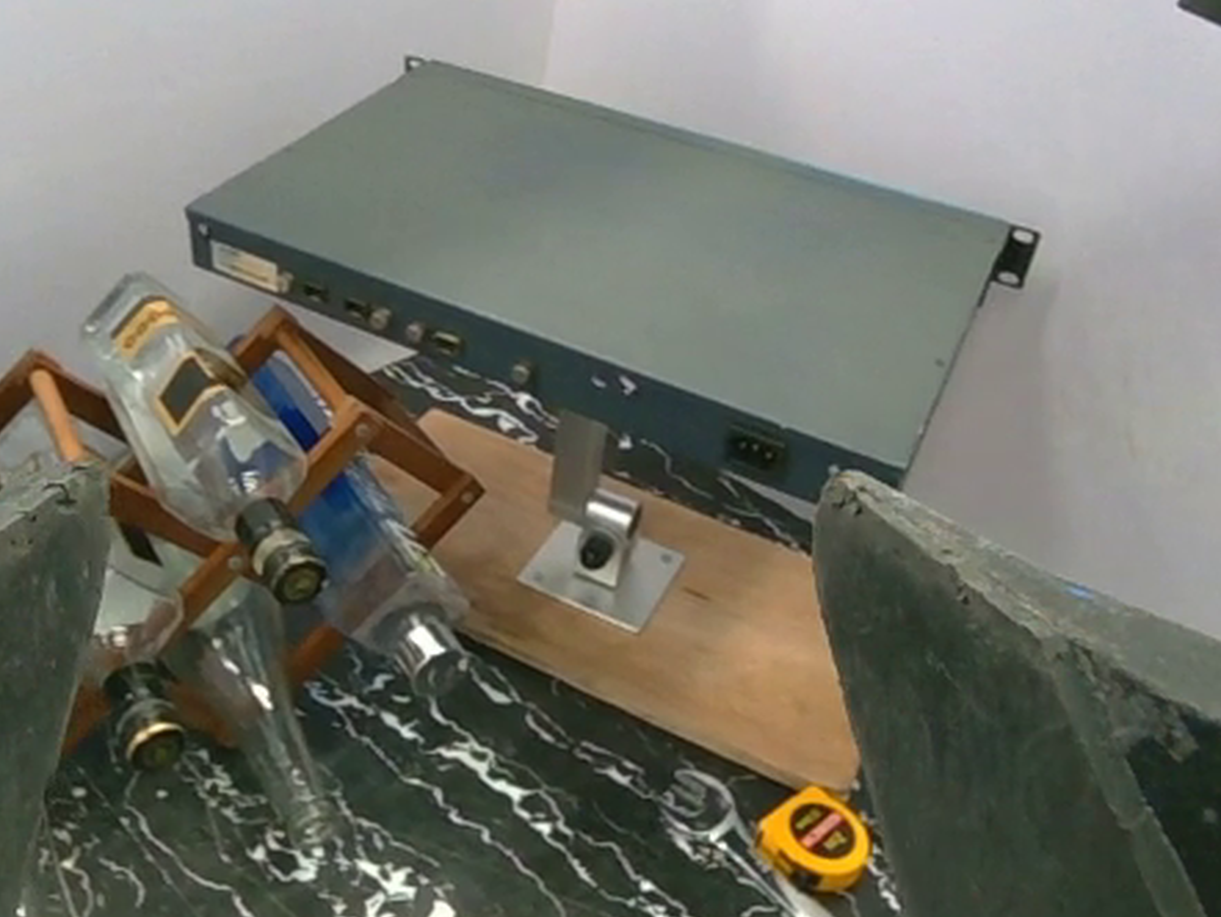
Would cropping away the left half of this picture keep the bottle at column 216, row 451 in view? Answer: No
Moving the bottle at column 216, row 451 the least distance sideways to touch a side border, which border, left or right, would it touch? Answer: Left
